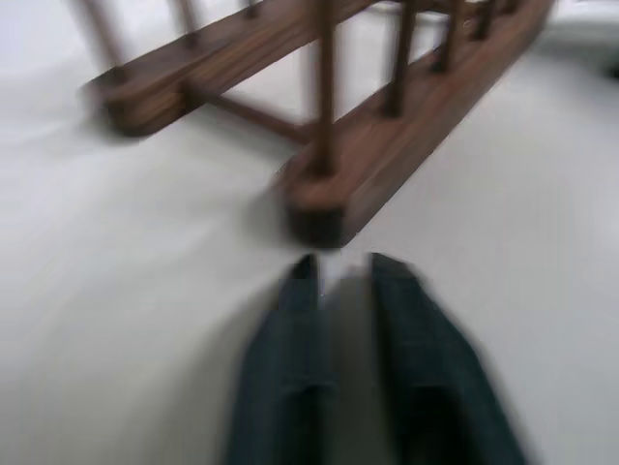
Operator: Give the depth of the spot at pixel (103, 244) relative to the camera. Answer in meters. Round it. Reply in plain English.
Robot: Along the camera's viewing axis, the spot at pixel (103, 244) is 0.12 meters out.
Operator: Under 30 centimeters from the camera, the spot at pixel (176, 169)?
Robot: Yep.
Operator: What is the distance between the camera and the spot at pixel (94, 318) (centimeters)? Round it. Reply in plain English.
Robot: The depth of the spot at pixel (94, 318) is 10 centimeters.
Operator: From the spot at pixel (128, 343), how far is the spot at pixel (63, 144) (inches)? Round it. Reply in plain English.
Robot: The actual distance between the spot at pixel (128, 343) and the spot at pixel (63, 144) is close to 4 inches.
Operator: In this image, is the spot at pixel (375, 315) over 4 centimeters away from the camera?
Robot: Yep.
